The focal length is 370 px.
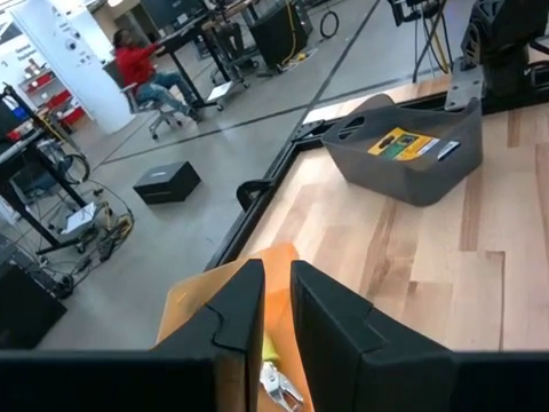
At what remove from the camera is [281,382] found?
37.1 cm

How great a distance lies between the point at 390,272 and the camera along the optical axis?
443mm

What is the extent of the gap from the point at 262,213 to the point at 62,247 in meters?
2.983

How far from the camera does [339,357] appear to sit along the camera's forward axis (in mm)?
68

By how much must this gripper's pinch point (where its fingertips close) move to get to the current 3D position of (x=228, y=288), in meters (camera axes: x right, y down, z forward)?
(-0.011, -0.001, -0.026)

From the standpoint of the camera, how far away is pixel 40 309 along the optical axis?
2.295 meters

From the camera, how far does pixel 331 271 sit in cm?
48.5

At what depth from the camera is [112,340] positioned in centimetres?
195.0

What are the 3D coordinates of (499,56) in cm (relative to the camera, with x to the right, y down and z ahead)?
(30.9, -20.7, 53.9)

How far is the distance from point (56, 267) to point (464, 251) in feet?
10.856

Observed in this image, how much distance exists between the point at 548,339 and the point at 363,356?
34.7cm

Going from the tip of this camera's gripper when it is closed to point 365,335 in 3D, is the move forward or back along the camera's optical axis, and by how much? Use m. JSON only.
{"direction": "back", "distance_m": 0.045}

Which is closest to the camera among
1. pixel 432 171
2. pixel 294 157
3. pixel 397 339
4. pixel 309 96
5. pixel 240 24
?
pixel 397 339

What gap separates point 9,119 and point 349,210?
10.327 feet

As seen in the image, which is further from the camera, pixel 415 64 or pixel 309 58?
pixel 309 58

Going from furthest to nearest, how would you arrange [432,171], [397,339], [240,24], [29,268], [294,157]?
[240,24] → [29,268] → [294,157] → [432,171] → [397,339]

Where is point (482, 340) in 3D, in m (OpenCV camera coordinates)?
(0.183, 0.119, 0.341)

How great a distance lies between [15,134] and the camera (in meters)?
2.934

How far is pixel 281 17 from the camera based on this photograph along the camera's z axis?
4.078 m

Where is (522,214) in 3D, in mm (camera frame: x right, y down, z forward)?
(269, 9, 426)

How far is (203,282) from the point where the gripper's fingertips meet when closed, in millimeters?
401

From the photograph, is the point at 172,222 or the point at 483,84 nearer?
the point at 483,84

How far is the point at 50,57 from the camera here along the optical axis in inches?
182.49

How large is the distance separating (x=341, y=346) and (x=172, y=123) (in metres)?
5.134

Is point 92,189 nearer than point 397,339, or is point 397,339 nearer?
point 397,339

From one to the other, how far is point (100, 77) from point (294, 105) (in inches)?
125.90

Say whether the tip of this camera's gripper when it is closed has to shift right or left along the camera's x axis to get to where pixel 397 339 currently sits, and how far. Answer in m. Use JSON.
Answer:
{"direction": "right", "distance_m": 0.020}
